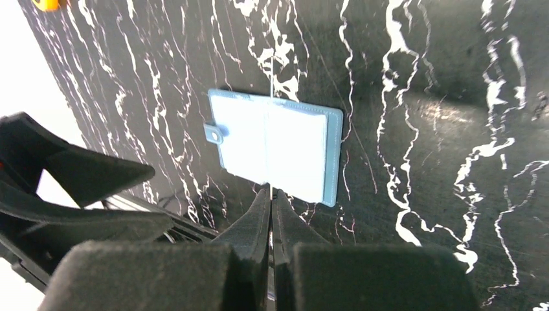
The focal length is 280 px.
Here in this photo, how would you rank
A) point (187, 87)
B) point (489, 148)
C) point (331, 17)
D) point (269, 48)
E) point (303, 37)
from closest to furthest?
point (489, 148) < point (331, 17) < point (303, 37) < point (269, 48) < point (187, 87)

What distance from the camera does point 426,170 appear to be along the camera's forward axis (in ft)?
0.727

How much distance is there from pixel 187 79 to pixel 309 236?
1.024ft

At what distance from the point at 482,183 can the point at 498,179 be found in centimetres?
1.0

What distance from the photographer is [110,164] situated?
0.266m

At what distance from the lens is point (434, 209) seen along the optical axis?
9.12 inches

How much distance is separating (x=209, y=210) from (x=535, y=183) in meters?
0.393

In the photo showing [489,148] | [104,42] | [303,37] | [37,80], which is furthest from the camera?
[37,80]

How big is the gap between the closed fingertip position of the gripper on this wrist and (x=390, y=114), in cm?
12.9

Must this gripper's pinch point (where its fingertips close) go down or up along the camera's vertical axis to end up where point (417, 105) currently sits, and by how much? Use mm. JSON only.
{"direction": "up", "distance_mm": 58}

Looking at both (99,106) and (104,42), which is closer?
(104,42)

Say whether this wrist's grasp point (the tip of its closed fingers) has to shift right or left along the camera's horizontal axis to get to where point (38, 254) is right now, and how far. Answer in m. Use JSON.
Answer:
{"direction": "left", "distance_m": 0.150}

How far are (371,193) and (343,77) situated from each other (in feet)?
0.358

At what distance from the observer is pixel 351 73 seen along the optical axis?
0.225 metres

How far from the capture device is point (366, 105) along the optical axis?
229 millimetres

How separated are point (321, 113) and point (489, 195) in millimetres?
141

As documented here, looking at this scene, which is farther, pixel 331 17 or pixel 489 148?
pixel 331 17

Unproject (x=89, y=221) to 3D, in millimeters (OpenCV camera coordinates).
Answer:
(-124, 42, 185)

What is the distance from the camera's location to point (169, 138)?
1.413 feet

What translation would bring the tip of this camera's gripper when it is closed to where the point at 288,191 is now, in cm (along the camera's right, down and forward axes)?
(1.7, 1.7, 15.8)

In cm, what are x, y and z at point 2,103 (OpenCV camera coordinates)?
(-55.0, -11.1, 56.2)

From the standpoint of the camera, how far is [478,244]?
0.223 meters

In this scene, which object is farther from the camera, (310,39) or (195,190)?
(195,190)

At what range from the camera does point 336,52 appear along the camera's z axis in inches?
8.84

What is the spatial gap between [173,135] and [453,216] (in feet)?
1.197

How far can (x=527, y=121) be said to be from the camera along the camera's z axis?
0.173 metres

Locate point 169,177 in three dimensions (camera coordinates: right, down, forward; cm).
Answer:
(-18.1, 3.2, 48.4)
